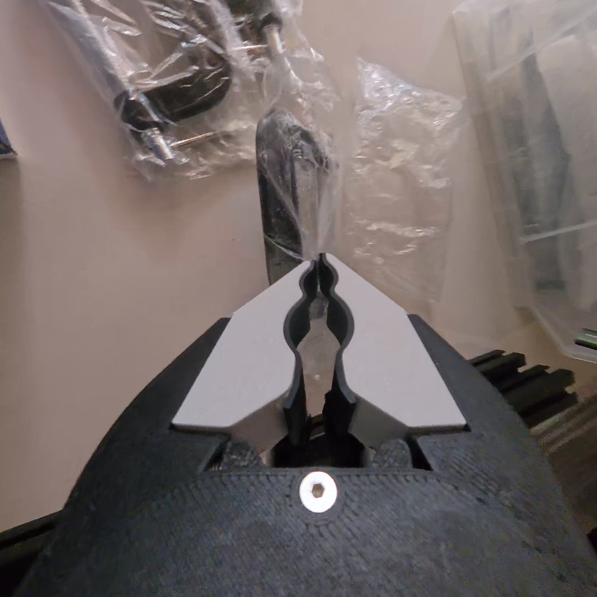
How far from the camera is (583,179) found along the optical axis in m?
0.236

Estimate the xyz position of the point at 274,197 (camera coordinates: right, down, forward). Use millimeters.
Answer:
(-12, -52, 152)

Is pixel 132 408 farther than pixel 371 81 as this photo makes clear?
No

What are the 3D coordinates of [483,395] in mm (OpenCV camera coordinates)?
(44, 23, 69)

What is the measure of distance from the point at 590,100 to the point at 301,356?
29.9 centimetres

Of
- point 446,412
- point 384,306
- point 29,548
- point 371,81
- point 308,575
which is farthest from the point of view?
point 371,81

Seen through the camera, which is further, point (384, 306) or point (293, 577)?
point (384, 306)

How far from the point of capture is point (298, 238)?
154 millimetres

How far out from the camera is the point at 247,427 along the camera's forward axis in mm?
67

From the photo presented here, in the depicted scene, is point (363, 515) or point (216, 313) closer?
point (363, 515)

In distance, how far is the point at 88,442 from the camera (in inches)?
7.69

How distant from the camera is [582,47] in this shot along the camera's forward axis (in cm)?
21.2

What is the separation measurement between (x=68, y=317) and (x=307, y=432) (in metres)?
0.166

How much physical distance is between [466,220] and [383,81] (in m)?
0.153

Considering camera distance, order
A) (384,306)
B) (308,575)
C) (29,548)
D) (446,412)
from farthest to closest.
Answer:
(29,548) > (384,306) > (446,412) > (308,575)

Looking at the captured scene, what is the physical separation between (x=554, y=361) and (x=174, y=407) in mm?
417

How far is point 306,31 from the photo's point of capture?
23.6cm

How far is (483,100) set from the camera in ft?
0.941

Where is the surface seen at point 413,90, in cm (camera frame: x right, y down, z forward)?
(10.8, -19.5, 26.8)

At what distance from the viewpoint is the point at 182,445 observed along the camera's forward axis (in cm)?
6.4

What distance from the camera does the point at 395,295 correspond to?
0.866ft

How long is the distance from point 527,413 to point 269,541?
0.899 feet

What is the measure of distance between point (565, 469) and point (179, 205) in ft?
1.412
